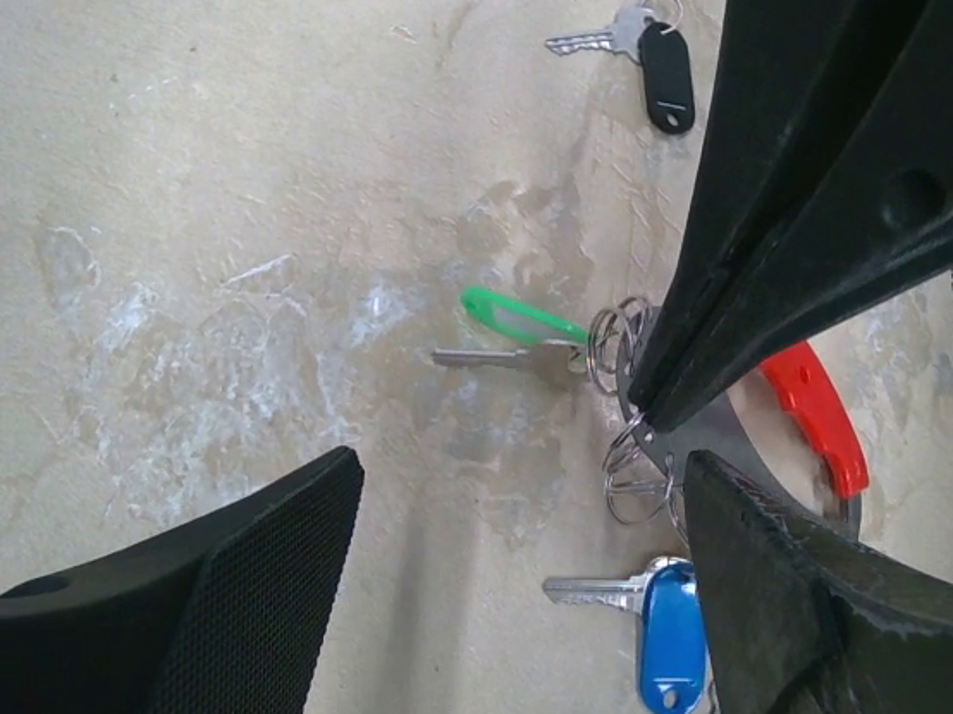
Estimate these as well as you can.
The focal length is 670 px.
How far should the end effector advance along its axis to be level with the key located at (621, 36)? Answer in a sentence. Ignoring sideways offset, the key located at (621, 36) is ahead of the fingertips along the gripper's pointing direction by 0.197 meters.
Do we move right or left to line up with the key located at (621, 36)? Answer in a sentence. From the hand's current position, the key located at (621, 36) is to the right.
